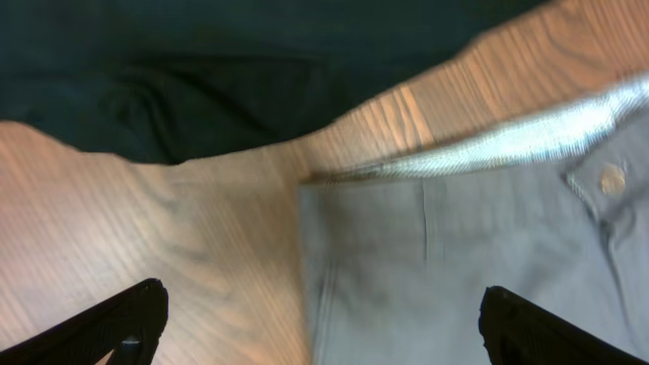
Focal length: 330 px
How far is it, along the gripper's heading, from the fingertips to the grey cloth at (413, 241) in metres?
0.106
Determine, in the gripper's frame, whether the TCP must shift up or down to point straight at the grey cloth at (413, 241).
down
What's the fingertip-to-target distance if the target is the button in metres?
0.234
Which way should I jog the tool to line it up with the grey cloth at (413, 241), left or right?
right
